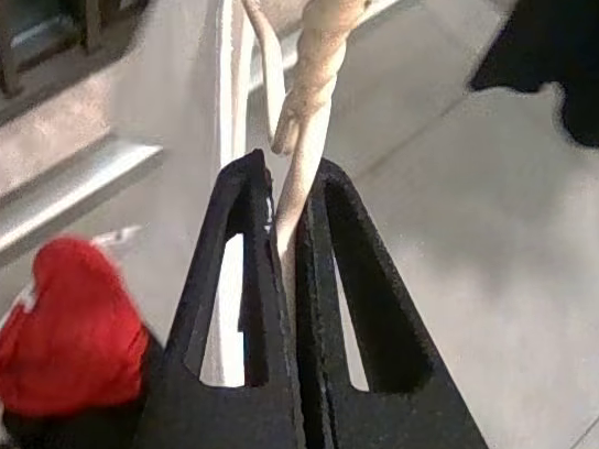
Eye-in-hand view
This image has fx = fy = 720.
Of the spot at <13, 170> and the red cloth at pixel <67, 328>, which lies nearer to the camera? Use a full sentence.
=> Of the spot at <13, 170> and the red cloth at pixel <67, 328>, the camera is closer to the red cloth at pixel <67, 328>.
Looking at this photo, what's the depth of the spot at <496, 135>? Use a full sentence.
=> The range from the camera to the spot at <496, 135> is 53.8 inches.
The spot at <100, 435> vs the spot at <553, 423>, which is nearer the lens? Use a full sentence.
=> Between the spot at <100, 435> and the spot at <553, 423>, the one more in the foreground is the spot at <100, 435>.
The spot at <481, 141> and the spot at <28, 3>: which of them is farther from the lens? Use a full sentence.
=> Of the spot at <481, 141> and the spot at <28, 3>, the one with the larger depth is the spot at <481, 141>.
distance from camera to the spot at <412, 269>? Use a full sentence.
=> The estimated depth of the spot at <412, 269> from the camera is 48.9 inches.
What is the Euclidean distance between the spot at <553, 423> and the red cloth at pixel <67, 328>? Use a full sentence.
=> The Euclidean distance from the spot at <553, 423> to the red cloth at pixel <67, 328> measures 33.2 inches.
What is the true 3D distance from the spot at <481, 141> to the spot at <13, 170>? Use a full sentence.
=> Measured in 3D, the distance from the spot at <481, 141> to the spot at <13, 170> is 33.0 inches.
